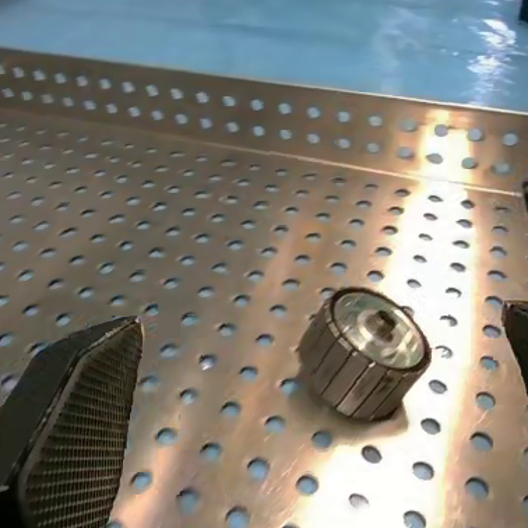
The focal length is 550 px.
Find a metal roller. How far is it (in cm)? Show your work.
Position in the image: (363, 349)
Edge pixels: (326, 401), (397, 305)
Span in pixels = √((397 - 326)² + (401 - 305)²) = 119 px
Physical span ≈ 4.1 cm
Depth = focal length · physical span / span in pixels = 550 · 4.1 / 119 = 18.9 cm
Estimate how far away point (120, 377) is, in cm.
9.2
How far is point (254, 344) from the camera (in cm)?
20.6
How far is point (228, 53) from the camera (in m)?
0.392
